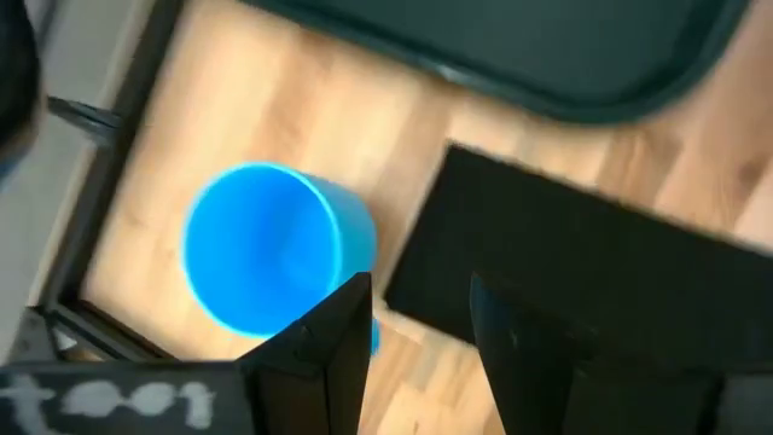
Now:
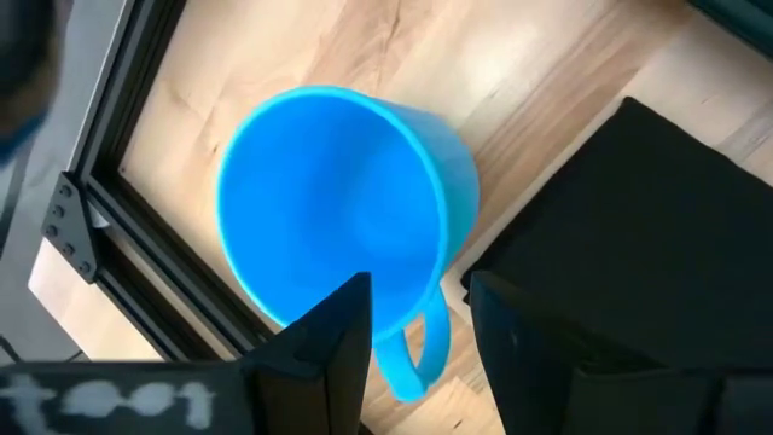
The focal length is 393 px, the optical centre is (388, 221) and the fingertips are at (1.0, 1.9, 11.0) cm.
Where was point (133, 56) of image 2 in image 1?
[89, 202]
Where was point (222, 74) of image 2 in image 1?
[171, 193]
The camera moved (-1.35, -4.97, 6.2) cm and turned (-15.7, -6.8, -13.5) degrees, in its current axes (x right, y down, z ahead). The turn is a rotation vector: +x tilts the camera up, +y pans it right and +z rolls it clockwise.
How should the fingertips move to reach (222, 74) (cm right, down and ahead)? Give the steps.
In image 1: (171, 193)
Lens distortion: small
Corrected for the turn = (171, 193) rotated by (15.7, 6.8, 13.5) degrees = (240, 38)
Parallax in y = 38 - 74 = -36 px
Pixels from centre = 38 - 221 = -183 px
Depth = (focal length × move down - pixels from centre × move ahead) / parallax = (393 × (-4.97) - (-183) × 6.2) / (-36) = (-1953.21 - (-1134.6)) / (-36) = -818.61 / (-36) = 22.7 cm
Right of the camera = (x - centre x) × depth / focal length = (222 - 388) × 22.7 / 393 = -9.6 cm
Down from the camera = (y - centre y) × depth / focal length = (74 - 221) × 22.7 / 393 = -8.5 cm
Offset = (right, down, depth) - fingertips = (-9.6, -8.5, 22.7) - (1.0, 1.9, 11.0) = (-10.6, -10.4, 11.7) cm
Would closing now pinch that exact spot? no
